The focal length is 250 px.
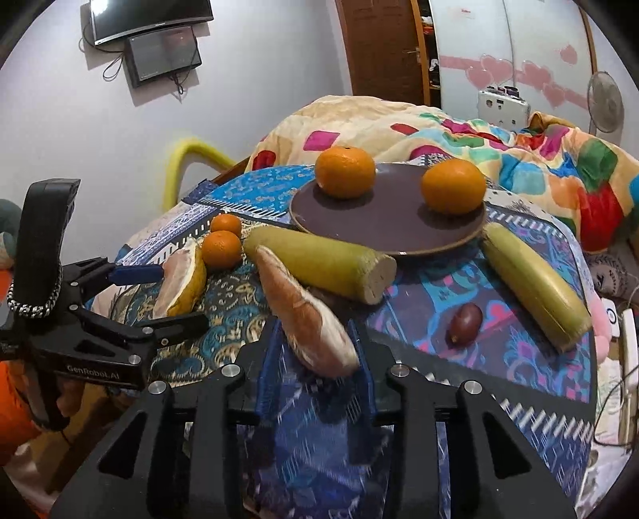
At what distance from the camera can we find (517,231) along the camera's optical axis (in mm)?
184

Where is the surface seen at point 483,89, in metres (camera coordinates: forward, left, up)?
(1.126, -1.261, 1.291)

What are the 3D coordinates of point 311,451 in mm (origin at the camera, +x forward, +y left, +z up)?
(92, 0, -88)

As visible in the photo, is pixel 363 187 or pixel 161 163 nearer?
pixel 363 187

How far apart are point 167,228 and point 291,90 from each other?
1.908 m

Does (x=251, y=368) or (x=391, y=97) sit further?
(x=391, y=97)

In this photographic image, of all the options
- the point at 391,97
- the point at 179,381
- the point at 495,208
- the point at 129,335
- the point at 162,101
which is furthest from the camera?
the point at 391,97

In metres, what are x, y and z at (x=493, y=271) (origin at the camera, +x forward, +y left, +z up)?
(0.157, -0.143, -0.005)

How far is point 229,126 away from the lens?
129.8 centimetres

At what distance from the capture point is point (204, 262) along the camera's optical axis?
20.3 centimetres

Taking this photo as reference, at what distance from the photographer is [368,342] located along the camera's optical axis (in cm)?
9.5

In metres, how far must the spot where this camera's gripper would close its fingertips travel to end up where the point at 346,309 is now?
0.035

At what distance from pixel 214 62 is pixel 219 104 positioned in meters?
0.297

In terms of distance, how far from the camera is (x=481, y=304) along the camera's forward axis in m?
0.139

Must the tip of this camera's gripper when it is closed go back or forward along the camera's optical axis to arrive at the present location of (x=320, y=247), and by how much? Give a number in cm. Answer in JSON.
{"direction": "forward", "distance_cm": 2.3}

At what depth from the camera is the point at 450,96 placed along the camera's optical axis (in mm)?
1345

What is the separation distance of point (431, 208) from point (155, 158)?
1.280 meters

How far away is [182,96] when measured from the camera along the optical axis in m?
0.963

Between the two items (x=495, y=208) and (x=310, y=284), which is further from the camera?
(x=495, y=208)

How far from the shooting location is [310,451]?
0.093 metres

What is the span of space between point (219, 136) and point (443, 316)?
1.525 m

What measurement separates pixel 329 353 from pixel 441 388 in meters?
0.046

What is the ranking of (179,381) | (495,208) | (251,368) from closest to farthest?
(251,368)
(179,381)
(495,208)

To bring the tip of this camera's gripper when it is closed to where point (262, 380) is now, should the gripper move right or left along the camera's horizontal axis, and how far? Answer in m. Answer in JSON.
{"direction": "left", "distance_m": 0.018}

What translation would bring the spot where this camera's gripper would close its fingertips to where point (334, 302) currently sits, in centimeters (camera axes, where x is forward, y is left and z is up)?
(2.2, -1.3, 1.3)

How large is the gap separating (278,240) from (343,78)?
289.0cm

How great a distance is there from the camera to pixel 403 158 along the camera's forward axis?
432 mm
